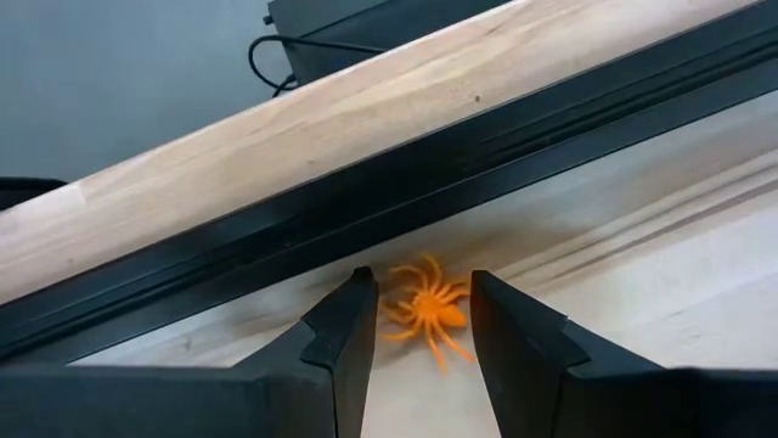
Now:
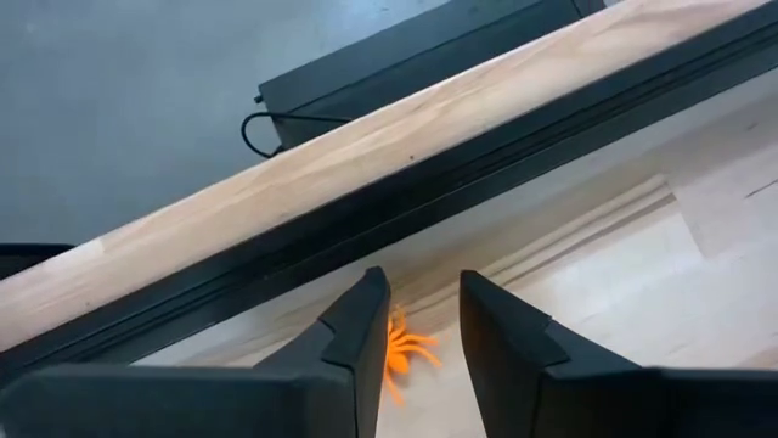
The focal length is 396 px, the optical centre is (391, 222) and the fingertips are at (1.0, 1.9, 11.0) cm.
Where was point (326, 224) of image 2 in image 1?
[353, 187]
